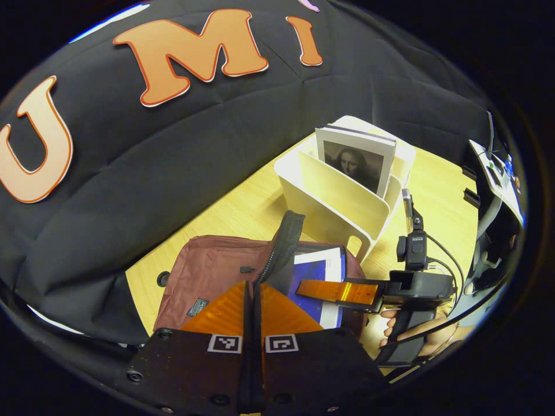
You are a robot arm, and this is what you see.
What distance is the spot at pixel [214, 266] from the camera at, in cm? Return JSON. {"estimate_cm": 33.4}
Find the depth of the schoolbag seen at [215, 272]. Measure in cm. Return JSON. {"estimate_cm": 32.7}
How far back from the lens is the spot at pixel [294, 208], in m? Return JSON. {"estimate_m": 0.399}
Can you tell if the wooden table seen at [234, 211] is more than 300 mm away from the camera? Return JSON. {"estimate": true}
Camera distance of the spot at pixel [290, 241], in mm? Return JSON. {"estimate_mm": 168}
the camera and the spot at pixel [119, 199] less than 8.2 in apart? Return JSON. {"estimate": false}
